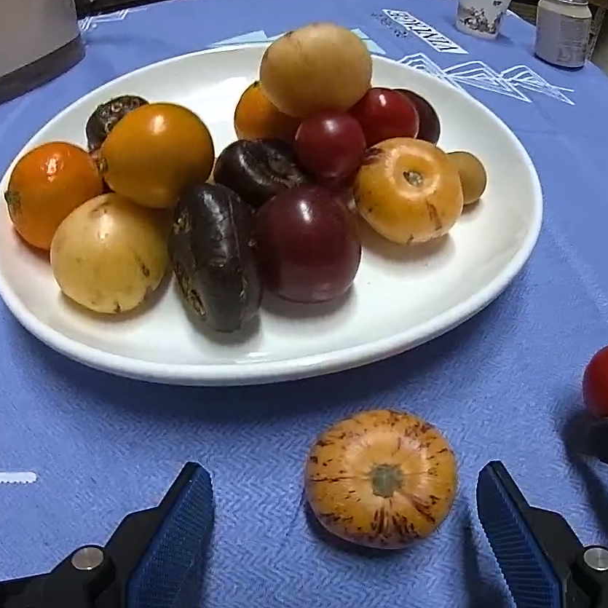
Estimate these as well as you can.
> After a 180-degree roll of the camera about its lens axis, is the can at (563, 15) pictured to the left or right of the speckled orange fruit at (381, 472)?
Left.
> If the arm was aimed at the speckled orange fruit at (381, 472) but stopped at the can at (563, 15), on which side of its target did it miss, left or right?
Right.
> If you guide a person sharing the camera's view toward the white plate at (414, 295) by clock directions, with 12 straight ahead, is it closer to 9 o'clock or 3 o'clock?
3 o'clock.
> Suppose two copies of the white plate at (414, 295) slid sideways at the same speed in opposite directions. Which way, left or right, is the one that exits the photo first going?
Right.
